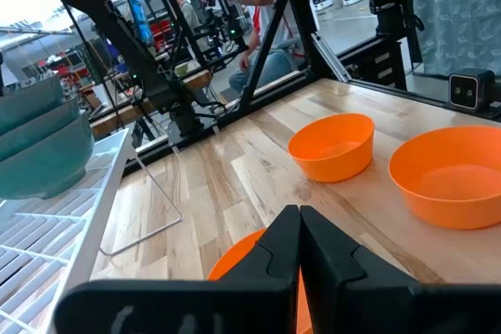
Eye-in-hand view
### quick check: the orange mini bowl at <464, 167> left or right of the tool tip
Going by the photo, right.

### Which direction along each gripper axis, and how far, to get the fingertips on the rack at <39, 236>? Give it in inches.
In the end effector's own frame, reaching the rack at <39, 236> takes a move of 7.9 inches to the left, 3.0 inches down and 4.3 inches forward.

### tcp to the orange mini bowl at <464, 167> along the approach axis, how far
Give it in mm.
212 millimeters or so.

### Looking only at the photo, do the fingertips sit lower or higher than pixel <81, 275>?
The fingertips are higher in the photo.

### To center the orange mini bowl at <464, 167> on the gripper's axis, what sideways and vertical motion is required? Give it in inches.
Go 7.7 inches to the right and 2.1 inches down.

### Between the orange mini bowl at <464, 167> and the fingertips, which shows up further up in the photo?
The orange mini bowl at <464, 167> is further up in the photo.

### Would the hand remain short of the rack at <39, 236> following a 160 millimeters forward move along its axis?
No

